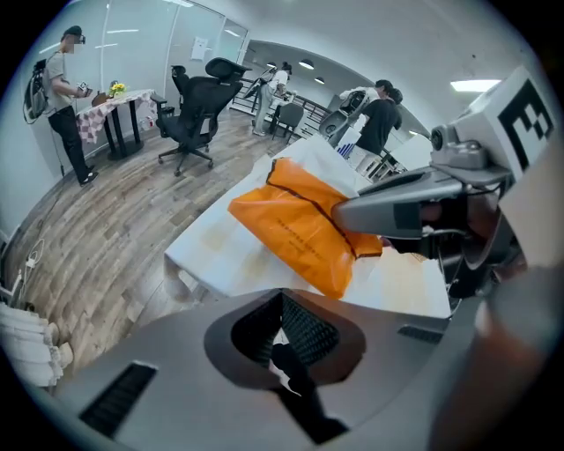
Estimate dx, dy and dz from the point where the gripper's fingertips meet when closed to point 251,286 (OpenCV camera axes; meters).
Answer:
(-0.044, 0.018, 0.035)

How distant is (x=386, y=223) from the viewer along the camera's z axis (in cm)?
6.8

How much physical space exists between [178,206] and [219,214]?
99.3cm

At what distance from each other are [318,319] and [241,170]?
155.4cm

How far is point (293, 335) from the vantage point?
3.31 inches

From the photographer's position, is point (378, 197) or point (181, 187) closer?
point (378, 197)

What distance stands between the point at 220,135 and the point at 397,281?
8.084 feet

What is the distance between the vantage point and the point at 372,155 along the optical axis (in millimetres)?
1429

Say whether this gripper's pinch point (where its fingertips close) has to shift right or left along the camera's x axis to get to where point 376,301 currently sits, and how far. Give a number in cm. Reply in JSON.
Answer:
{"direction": "right", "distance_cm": 15.2}

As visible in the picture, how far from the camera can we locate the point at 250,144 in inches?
71.76

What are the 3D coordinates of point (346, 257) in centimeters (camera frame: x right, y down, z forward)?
(5.9, 2.9, 11.4)

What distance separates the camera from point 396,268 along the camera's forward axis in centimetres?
25.8

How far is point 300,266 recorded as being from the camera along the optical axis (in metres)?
0.11

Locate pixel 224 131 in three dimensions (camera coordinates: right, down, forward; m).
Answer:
(-0.969, -1.572, 1.835)

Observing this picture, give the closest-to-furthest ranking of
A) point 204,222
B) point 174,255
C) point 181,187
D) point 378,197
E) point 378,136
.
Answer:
point 378,197
point 174,255
point 204,222
point 181,187
point 378,136

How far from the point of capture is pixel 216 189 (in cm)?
109.6

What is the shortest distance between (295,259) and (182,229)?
3.195ft

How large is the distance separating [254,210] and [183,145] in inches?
62.46

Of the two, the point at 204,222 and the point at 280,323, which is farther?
the point at 204,222

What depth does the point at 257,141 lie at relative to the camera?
77.49 inches

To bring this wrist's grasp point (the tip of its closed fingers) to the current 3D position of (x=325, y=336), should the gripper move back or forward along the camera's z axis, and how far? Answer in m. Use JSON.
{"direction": "back", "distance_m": 0.052}

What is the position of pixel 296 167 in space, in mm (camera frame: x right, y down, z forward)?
(12, -50, 108)

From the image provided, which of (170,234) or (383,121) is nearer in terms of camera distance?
(170,234)

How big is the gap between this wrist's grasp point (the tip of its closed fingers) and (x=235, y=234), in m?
0.10

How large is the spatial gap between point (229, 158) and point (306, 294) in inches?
68.23

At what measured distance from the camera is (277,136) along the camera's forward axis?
7.845 feet

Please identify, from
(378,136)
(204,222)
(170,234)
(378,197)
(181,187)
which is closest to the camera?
(378,197)
